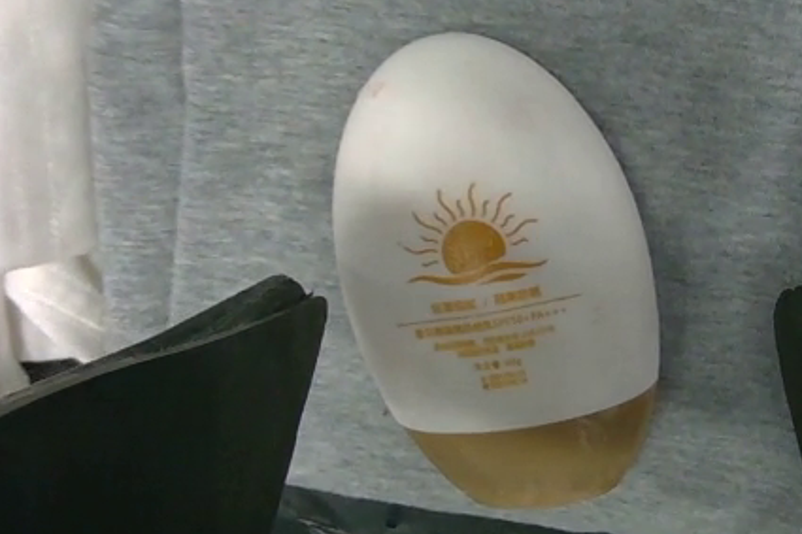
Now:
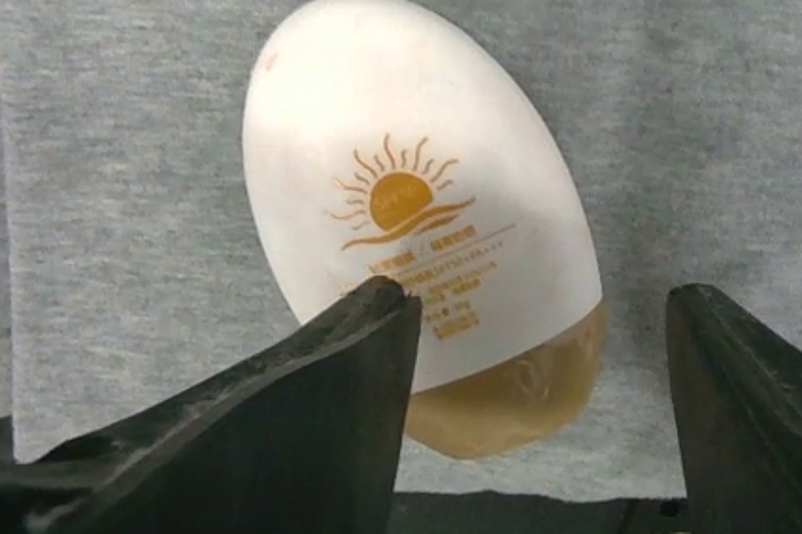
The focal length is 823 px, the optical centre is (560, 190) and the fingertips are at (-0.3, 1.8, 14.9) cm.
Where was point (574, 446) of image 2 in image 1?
[699, 501]
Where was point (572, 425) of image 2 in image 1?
[695, 480]
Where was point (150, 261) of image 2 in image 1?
[302, 265]
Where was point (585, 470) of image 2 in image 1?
[708, 528]
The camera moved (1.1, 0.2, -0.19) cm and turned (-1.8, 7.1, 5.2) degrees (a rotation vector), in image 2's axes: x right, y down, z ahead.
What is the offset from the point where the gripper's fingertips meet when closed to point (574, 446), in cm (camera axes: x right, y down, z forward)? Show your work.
Match in image 1: (699, 501)
Lens distortion: small
Corrected for the turn = (699, 501) rotated by (1.8, -7.1, -5.2) degrees = (621, 459)
Parallax in x = 621 - 574 = 47 px
Pixels from centre = 621 - 560 = 61 px
Depth = (focal length · move right - pixels from centre · move ahead) / parallax = (823 · 1.1 - 61 · (-0.19)) / 47 = (905.3 - (-11.59)) / 47 = 916.89 / 47 = 19.5 cm
Right of the camera = (x - centre x) · depth / focal length = (574 - 560) · 19.5 / 823 = 0.3 cm
Down from the camera = (y - centre y) · depth / focal length = (446 - 190) · 19.5 / 823 = 6.1 cm
Offset = (right, down, depth) - fingertips = (0.3, 6.1, 19.5) - (-0.3, 1.8, 14.9) = (0.6, 4.3, 4.6) cm
Would closing now pinch that exact spot? no
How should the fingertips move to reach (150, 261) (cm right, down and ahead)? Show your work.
Match in image 1: (302, 265)
Lens distortion: too large to triangulate
Depth by eye ≈ 17.4 cm
Right of the camera = (x - centre x) · depth / focal length = (150 - 560) · 17.4 / 823 = -8.7 cm
Down from the camera = (y - centre y) · depth / focal length = (261 - 190) · 17.4 / 823 = 1.5 cm
Offset = (right, down, depth) - fingertips = (-8.7, 1.5, 17.4) - (-0.3, 1.8, 14.9) = (-8.4, -0.3, 2.5) cm
Would closing now pinch that exact spot? no
